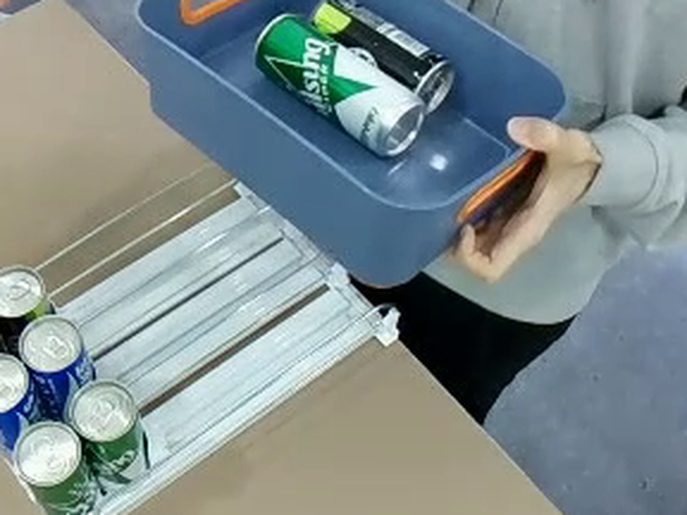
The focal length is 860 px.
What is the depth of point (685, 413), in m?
1.86
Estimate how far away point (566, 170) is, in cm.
54.1
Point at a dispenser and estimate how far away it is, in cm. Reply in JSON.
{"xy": [225, 289], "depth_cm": 86.1}
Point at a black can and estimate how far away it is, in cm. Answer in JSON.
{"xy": [385, 46], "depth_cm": 61.3}
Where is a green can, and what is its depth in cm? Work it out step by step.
Location: (339, 84)
Endpoints: (317, 113), (363, 52)
Apparent span = √((363 - 317)² + (113 - 52)²) = 76 px
Actual span ≈ 5.7 cm
Distance from the camera = focal length · actual span / apparent span = 860 · 5.7 / 76 = 64.5 cm
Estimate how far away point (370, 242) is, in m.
0.54
